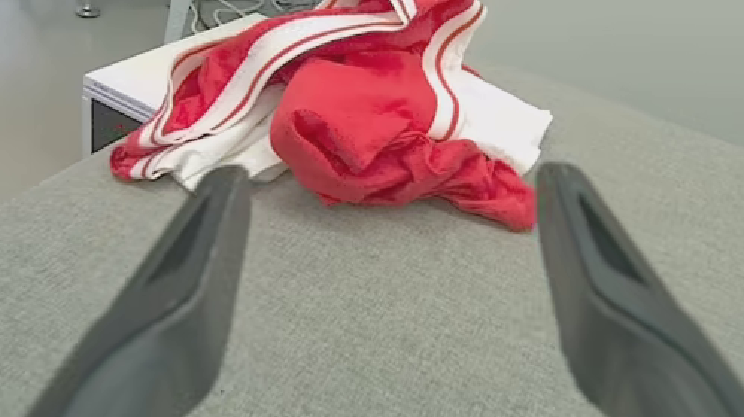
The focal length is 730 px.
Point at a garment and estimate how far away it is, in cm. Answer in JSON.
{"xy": [334, 94], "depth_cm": 34.7}
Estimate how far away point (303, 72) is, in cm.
37.5
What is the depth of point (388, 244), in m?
0.35
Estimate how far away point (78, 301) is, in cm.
30.3
